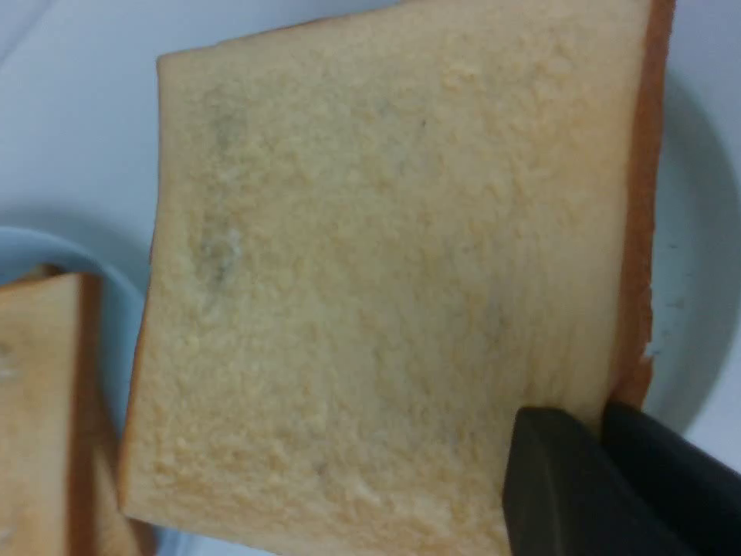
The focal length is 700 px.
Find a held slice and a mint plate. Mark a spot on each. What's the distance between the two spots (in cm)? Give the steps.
Held slice: at (394, 270), depth ≈ 13.2 cm
Mint plate: at (695, 270), depth ≈ 23.0 cm
Offset across the image ≈ 11.1 cm
Depth offset = 23.0 - 13.2 = 9.8 cm
Total distance = √(offset across the image² + depth offset²) = √(11.1² + 9.8²) = 14.8 cm
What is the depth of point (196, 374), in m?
0.150
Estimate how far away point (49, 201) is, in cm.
30.3
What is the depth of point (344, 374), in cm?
13.5
